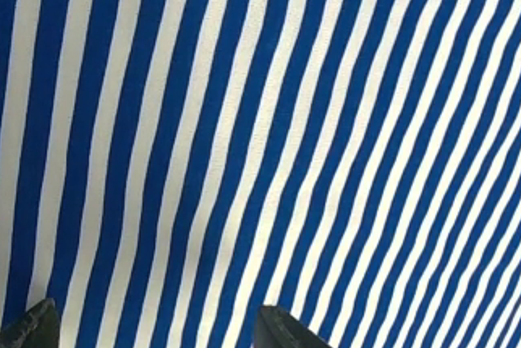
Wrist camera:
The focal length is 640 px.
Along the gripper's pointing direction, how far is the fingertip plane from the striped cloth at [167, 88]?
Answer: 3.1 centimeters
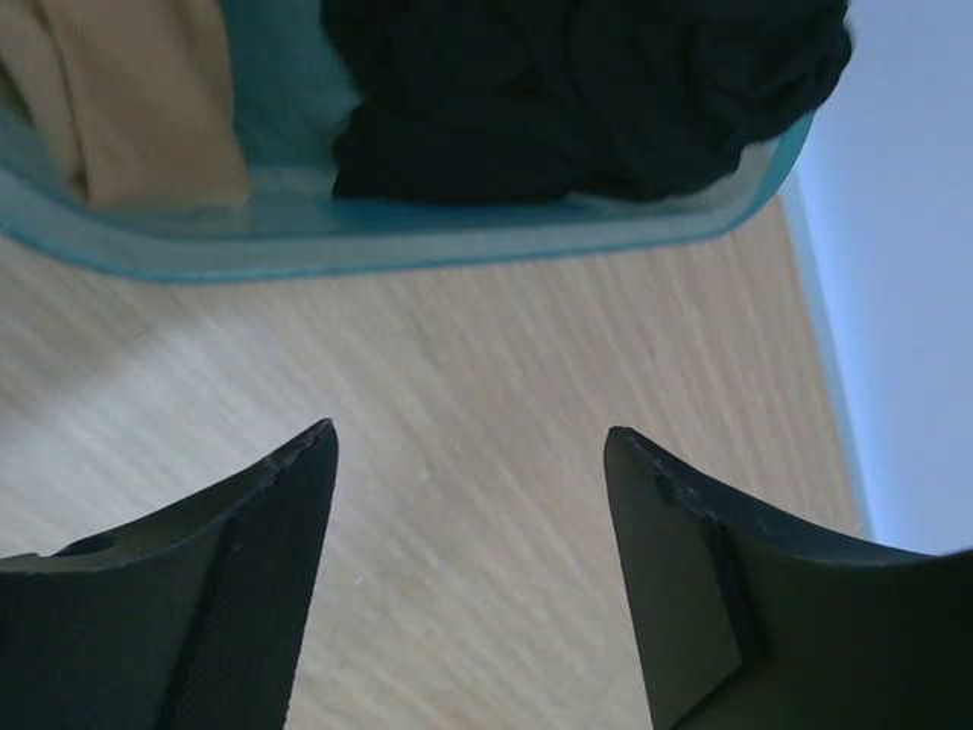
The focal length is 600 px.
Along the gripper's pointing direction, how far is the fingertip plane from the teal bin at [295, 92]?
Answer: 17.7 centimeters
